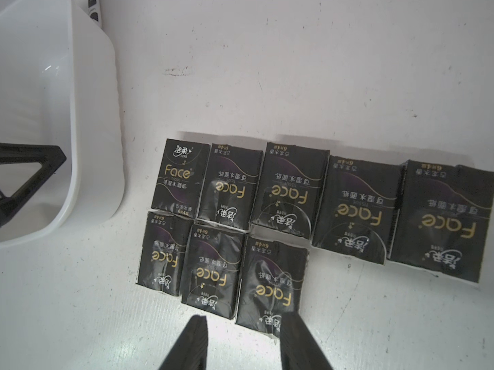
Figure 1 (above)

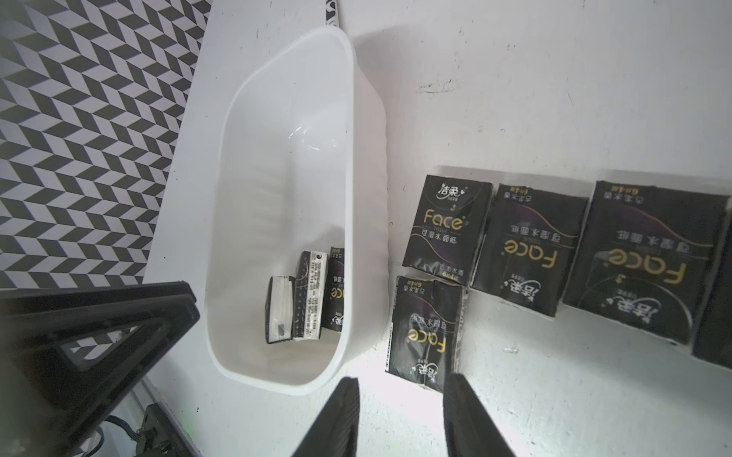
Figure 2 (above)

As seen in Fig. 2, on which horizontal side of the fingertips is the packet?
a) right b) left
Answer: a) right
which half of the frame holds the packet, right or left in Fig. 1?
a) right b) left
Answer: a) right
